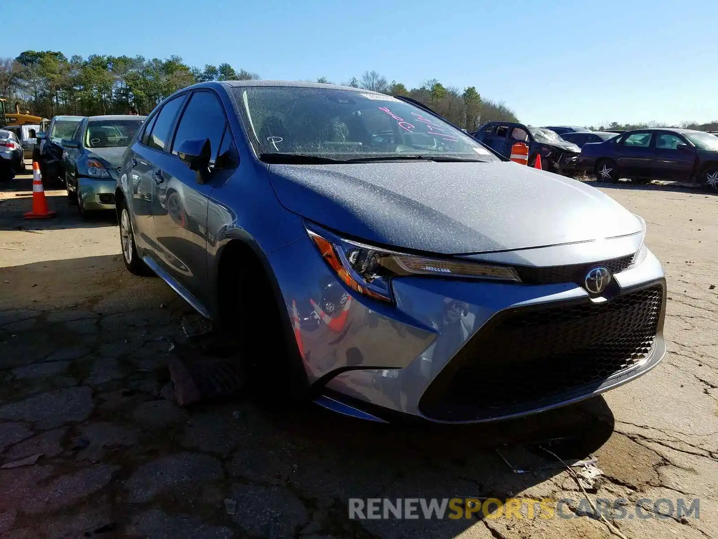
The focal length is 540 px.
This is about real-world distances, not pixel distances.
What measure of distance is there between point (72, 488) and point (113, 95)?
267 ft

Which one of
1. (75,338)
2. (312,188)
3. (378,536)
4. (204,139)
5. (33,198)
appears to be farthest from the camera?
(33,198)

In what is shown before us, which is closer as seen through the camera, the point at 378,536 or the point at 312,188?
the point at 378,536

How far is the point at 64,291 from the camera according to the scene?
465cm

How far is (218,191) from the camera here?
2736 millimetres

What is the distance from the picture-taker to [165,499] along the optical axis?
204 centimetres

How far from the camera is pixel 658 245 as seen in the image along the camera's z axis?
6.69 meters

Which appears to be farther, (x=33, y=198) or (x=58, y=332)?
(x=33, y=198)

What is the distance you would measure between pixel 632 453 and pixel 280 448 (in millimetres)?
1555

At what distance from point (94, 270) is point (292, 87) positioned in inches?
125

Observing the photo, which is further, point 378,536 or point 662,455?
point 662,455

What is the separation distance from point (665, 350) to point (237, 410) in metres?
2.10

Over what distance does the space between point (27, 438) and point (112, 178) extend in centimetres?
620

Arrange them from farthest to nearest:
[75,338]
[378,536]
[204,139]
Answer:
[75,338]
[204,139]
[378,536]

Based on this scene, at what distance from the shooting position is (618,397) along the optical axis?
287cm

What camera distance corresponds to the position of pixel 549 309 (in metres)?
1.90

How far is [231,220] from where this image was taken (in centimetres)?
253

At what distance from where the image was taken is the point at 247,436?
246 cm

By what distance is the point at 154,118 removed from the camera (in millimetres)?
4456

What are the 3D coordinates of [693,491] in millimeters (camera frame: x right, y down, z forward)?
(1323, 880, 2131)

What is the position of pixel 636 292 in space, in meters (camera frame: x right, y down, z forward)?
(1.12, 0.09, 2.18)

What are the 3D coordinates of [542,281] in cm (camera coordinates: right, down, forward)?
(66, 4, 193)

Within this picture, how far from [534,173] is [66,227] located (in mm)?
6925
